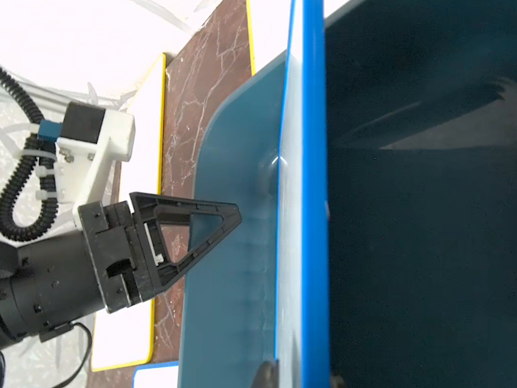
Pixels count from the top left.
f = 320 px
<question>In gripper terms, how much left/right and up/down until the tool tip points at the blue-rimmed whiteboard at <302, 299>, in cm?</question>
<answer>right 0.1 cm, then up 3.8 cm</answer>
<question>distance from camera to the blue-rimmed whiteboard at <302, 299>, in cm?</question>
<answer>6.8 cm</answer>
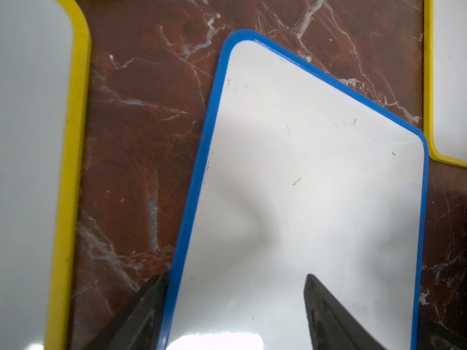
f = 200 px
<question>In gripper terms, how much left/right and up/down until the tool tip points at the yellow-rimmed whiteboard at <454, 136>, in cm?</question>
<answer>right 23.6 cm, then up 2.8 cm</answer>
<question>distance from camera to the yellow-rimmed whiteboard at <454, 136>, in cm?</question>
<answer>20.7 cm</answer>
